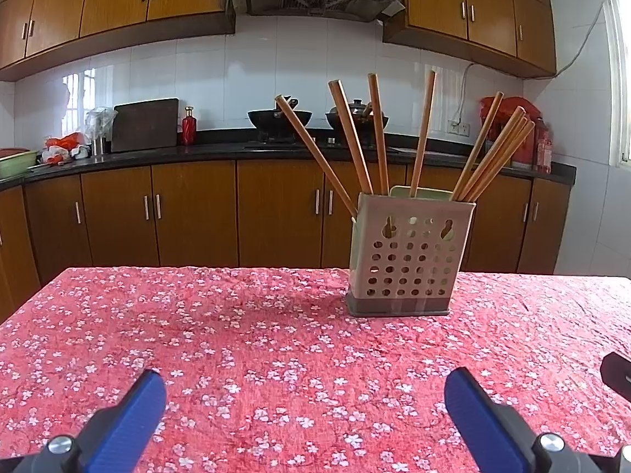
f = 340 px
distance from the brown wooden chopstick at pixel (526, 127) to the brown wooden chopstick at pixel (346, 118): 19.8 centimetres.
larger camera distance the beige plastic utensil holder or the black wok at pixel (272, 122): The black wok.
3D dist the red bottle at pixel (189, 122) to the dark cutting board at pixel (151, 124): 23.7 centimetres.
